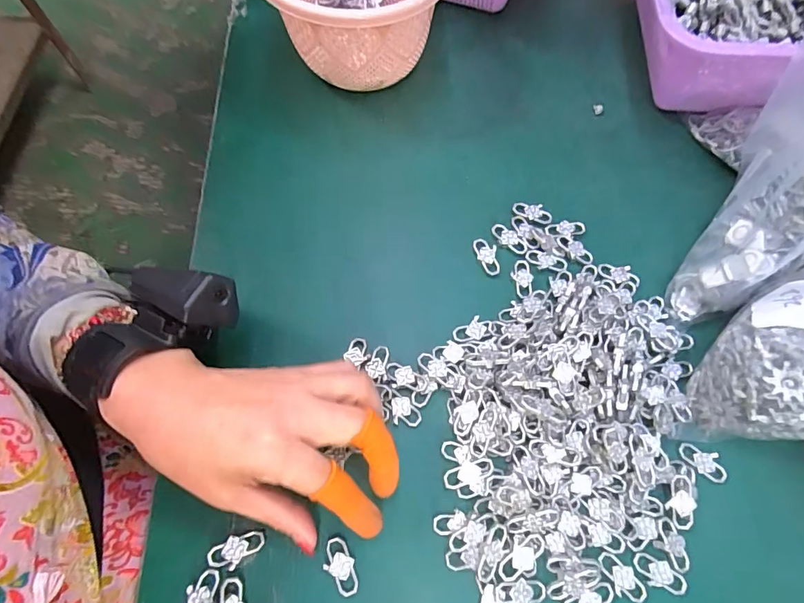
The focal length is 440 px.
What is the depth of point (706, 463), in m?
0.281
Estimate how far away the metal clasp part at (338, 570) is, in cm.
25.4
